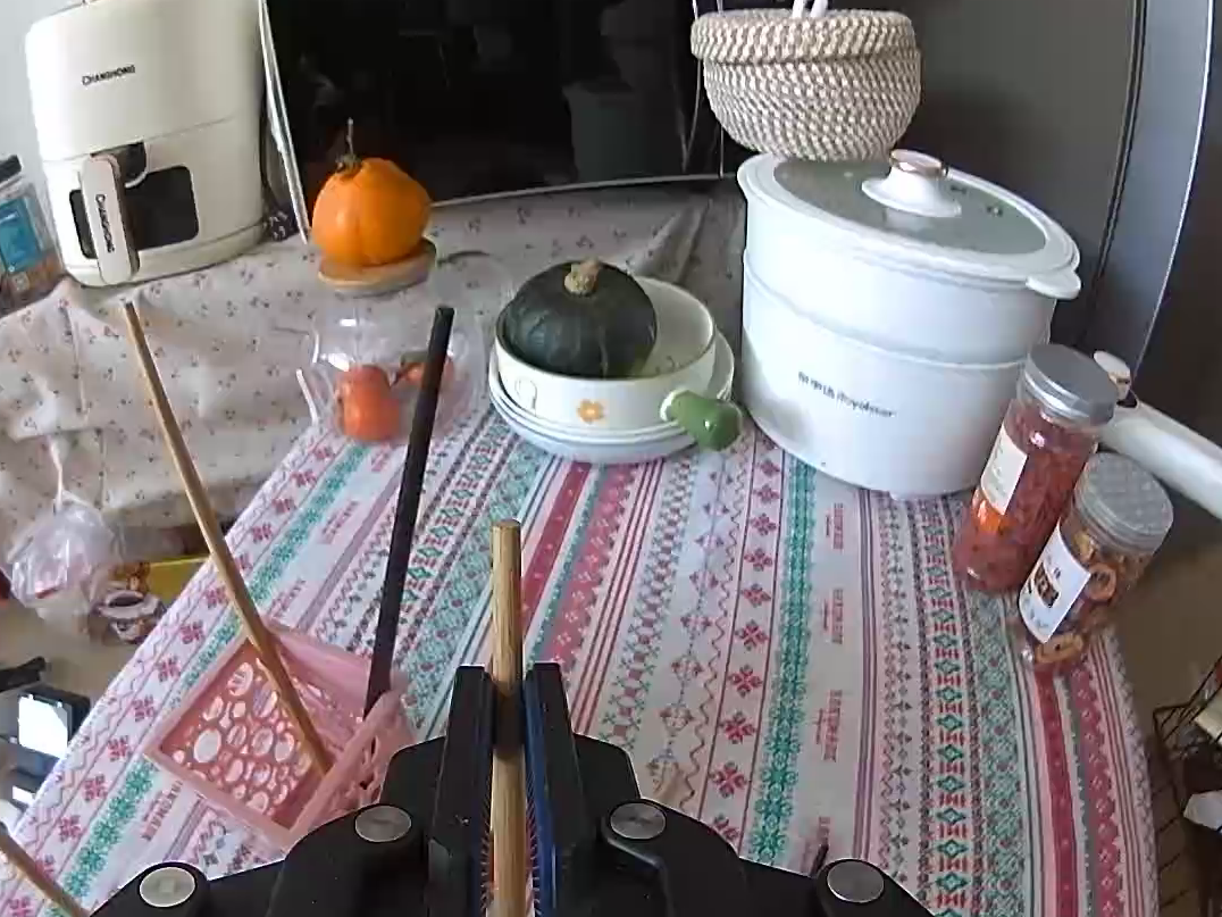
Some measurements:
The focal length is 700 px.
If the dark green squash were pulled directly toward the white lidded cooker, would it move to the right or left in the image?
Right.
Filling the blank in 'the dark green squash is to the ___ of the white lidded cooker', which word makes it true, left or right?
Left.
